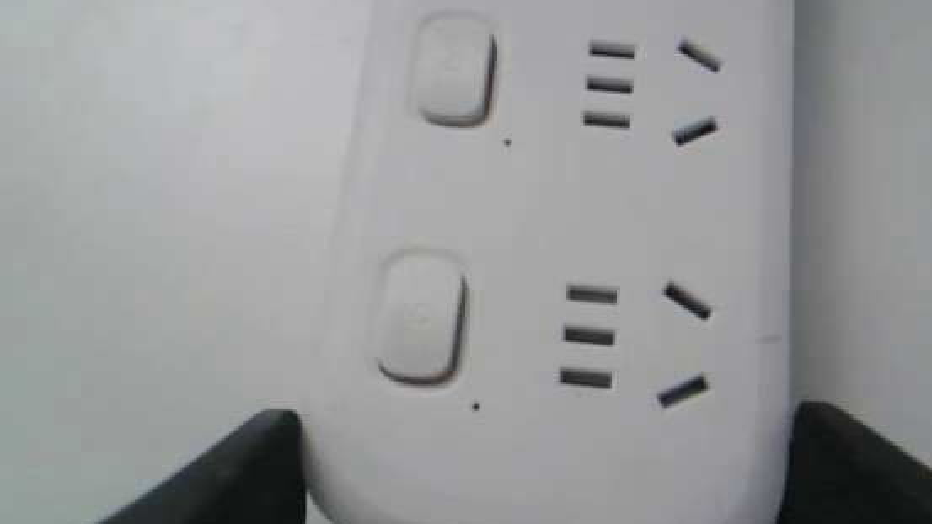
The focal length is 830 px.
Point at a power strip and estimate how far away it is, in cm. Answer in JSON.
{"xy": [548, 388], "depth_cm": 10.2}
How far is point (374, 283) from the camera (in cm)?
10.6
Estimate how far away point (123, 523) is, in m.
0.08
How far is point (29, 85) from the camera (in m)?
0.16
